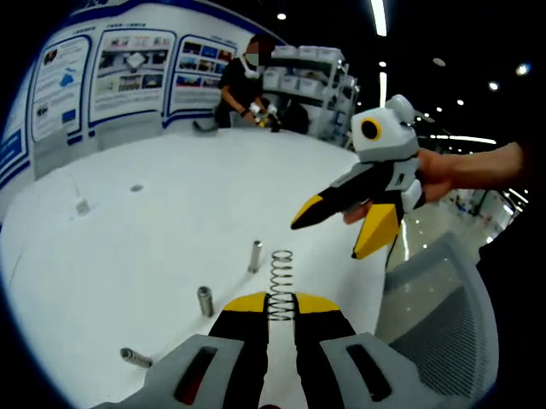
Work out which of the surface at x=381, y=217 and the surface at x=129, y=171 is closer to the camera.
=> the surface at x=381, y=217
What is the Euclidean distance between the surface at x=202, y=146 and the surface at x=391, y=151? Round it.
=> approximately 81 cm
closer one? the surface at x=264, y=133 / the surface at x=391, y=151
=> the surface at x=391, y=151
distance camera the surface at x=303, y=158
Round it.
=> approximately 91 cm
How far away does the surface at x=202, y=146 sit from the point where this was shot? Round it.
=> approximately 78 cm
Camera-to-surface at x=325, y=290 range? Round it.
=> approximately 26 cm
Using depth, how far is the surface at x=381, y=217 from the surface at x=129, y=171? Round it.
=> approximately 66 cm
